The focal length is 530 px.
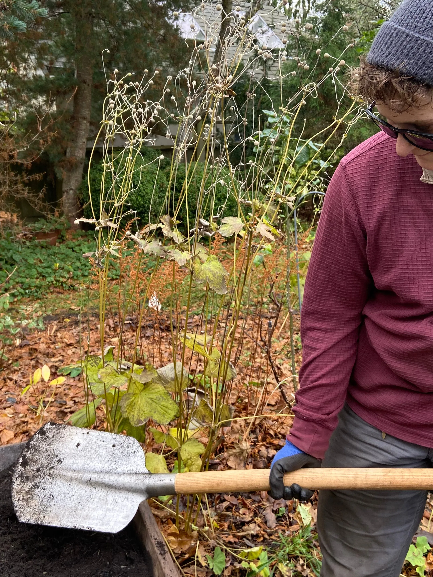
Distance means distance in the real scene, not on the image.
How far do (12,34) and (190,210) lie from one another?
2989mm

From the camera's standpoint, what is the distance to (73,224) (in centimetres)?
789

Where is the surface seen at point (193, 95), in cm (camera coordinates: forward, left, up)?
(168, 7, 61)

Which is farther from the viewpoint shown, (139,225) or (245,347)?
(139,225)

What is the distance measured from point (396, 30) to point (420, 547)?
2.05 m

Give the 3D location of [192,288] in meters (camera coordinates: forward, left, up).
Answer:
(2.16, 0.10, 0.00)

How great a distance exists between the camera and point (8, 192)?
7014 mm

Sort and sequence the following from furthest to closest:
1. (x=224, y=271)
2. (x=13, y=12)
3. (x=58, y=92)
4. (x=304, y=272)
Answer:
(x=58, y=92) > (x=13, y=12) > (x=304, y=272) > (x=224, y=271)

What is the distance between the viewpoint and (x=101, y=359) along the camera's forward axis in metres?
2.25

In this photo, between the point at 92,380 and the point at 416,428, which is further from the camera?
the point at 92,380

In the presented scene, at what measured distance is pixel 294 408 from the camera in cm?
147

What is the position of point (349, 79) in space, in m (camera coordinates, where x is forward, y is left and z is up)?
(1.48, -0.37, 0.58)

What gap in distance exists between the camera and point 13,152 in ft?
22.6

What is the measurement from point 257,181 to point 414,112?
45.5 inches

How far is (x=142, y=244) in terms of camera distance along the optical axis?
71.4 inches

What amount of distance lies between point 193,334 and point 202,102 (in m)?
0.95

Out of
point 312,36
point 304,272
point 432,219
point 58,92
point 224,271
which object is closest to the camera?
point 432,219

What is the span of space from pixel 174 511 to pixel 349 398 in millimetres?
1029

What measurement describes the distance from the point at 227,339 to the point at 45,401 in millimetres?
1799

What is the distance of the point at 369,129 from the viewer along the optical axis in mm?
9012

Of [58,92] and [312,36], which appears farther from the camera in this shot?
[312,36]

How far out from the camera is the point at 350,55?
782cm

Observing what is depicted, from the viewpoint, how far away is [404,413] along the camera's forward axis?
138cm
